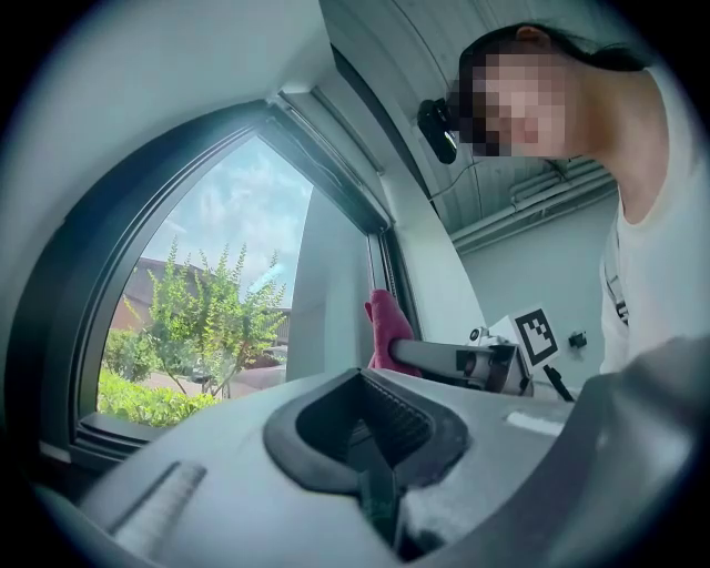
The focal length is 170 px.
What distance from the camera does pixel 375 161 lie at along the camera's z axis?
3.482ft

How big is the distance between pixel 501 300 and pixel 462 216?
45.93 inches

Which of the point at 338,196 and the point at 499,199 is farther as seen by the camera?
the point at 499,199

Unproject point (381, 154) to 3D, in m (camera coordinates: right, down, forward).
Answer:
(0.190, -0.956, 1.047)

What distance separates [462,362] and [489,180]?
2.310 m

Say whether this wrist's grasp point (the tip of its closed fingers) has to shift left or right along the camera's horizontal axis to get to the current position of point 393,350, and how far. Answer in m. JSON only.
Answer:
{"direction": "right", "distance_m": 0.031}

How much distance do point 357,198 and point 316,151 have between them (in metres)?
0.246

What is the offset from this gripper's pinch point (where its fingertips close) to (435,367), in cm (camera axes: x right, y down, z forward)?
(7.0, 2.8, 3.4)

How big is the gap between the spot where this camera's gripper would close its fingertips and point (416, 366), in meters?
0.074

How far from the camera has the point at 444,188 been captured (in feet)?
5.179

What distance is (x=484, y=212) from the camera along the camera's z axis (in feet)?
5.971

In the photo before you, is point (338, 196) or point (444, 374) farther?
point (338, 196)

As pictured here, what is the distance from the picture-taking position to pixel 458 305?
1.738 feet

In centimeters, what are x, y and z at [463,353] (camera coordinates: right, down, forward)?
(10.5, 6.7, 14.0)

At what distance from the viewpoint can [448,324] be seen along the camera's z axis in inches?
20.88

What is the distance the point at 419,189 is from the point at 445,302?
67.5cm

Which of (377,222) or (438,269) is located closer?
(438,269)

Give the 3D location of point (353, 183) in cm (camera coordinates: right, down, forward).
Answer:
(-0.8, -39.9, 60.4)

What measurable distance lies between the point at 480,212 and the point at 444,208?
760mm

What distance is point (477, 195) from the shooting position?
162.1 cm

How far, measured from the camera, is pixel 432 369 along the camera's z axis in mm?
145

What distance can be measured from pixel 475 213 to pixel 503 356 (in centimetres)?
247.1

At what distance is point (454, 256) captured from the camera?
1.971 ft

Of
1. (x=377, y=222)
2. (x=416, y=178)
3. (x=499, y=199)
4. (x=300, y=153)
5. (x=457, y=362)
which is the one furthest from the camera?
(x=499, y=199)

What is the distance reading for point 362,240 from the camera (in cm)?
82.5

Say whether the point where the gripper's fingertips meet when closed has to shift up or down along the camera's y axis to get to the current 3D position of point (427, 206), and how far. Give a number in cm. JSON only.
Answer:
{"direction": "up", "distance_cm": 44.9}

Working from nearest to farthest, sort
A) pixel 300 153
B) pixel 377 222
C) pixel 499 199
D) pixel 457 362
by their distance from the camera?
pixel 457 362 < pixel 300 153 < pixel 377 222 < pixel 499 199
